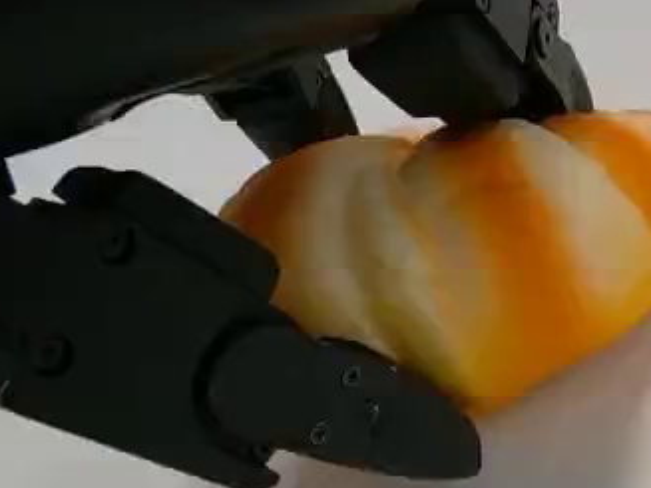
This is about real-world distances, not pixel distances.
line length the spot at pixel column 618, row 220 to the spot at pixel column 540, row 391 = 0.035m
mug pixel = Mug not visible
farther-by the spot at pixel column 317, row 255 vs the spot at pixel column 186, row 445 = 0.031m
